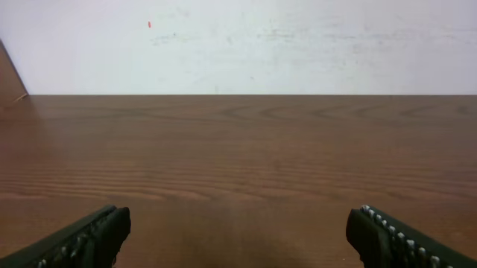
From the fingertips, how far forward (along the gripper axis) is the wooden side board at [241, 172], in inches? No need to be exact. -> 9 in
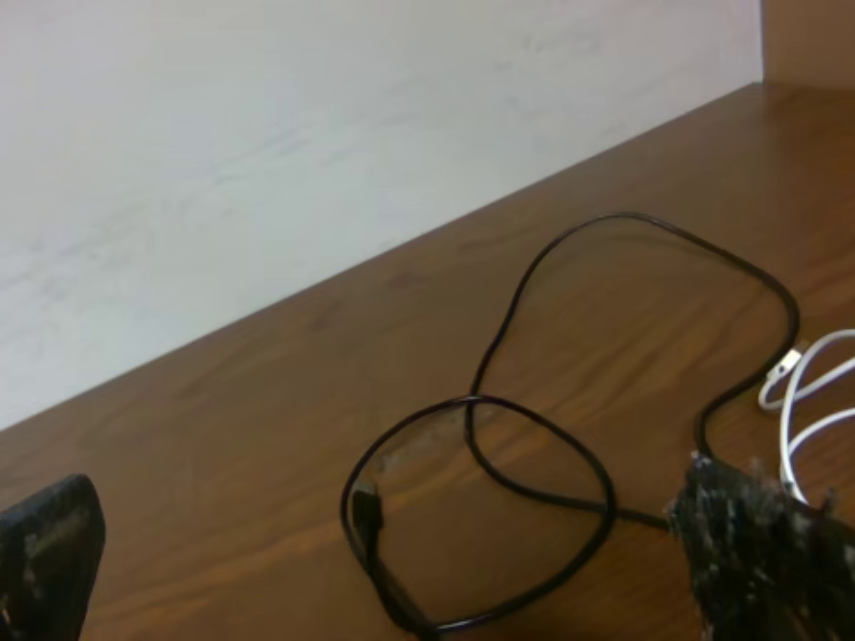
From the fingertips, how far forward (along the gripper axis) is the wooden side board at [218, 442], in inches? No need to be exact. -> 12 in
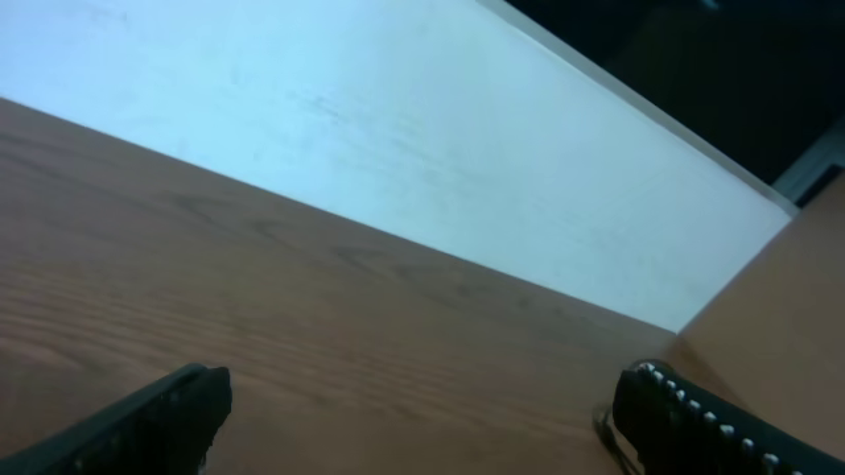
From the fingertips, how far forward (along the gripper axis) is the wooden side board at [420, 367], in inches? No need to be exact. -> 11 in
